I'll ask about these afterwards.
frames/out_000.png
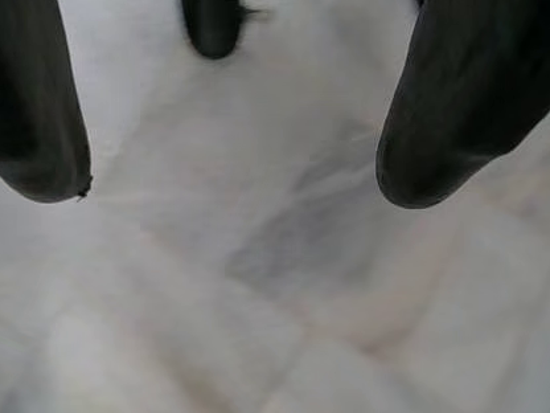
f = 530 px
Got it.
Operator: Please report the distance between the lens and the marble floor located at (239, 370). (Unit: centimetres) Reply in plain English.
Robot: Along the camera's viewing axis, the marble floor located at (239, 370) is 62.4cm out.
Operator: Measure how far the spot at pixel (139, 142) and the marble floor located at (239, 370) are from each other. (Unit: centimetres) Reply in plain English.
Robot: A straight line from the spot at pixel (139, 142) to the marble floor located at (239, 370) would be 29.8cm long.
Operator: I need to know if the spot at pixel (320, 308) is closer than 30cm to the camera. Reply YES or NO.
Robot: NO
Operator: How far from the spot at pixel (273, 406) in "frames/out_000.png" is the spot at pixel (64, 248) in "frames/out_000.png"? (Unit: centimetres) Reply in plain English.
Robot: A string stretched from the spot at pixel (64, 248) in "frames/out_000.png" to the spot at pixel (273, 406) in "frames/out_000.png" would measure 31.8cm.
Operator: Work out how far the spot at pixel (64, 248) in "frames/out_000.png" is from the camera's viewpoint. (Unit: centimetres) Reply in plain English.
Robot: The depth of the spot at pixel (64, 248) in "frames/out_000.png" is 57.7cm.
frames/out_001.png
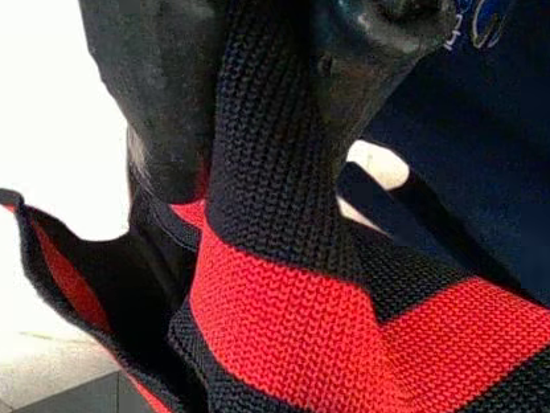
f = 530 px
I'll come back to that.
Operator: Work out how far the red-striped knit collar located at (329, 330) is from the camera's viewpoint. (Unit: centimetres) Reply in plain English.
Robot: The distance between the lens and the red-striped knit collar located at (329, 330) is 5.9cm.
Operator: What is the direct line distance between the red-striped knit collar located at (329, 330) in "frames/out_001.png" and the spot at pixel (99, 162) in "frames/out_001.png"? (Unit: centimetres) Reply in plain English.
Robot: distance from the red-striped knit collar located at (329, 330) in "frames/out_001.png" to the spot at pixel (99, 162) in "frames/out_001.png" is roughly 79.6cm
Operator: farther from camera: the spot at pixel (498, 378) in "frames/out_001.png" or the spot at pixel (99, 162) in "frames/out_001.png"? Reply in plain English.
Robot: Seen from the camera, of the spot at pixel (498, 378) in "frames/out_001.png" and the spot at pixel (99, 162) in "frames/out_001.png" the further one is the spot at pixel (99, 162) in "frames/out_001.png".
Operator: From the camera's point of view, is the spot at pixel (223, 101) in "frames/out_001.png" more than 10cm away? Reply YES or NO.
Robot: NO
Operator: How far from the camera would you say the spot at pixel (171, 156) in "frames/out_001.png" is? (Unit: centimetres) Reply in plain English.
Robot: The spot at pixel (171, 156) in "frames/out_001.png" is at a depth of 6.8cm.
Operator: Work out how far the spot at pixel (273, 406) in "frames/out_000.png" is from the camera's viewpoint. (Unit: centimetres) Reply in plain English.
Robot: The spot at pixel (273, 406) in "frames/out_000.png" is at a depth of 63.7cm.
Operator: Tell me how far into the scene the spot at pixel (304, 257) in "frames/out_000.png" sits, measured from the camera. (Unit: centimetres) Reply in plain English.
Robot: The distance between the camera and the spot at pixel (304, 257) in "frames/out_000.png" comes out to 63.1cm.
